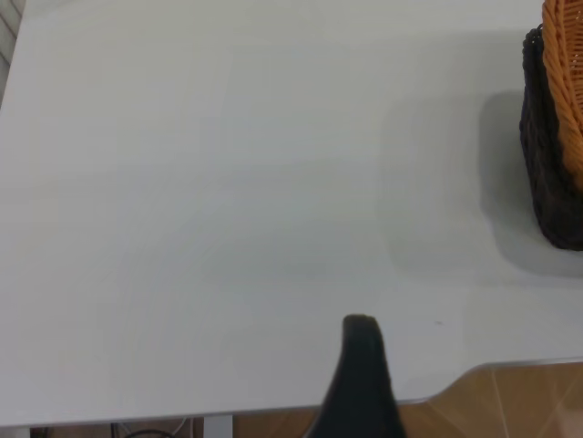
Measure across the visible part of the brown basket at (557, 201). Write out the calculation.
True span ≈ 19.0 cm
Opposite edges: (526, 35), (567, 249)
Span in the image = √((567 - 526)² + (249 - 35)²) = 218 px
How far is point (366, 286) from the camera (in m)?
0.500
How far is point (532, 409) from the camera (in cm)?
129.0
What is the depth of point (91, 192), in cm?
54.6
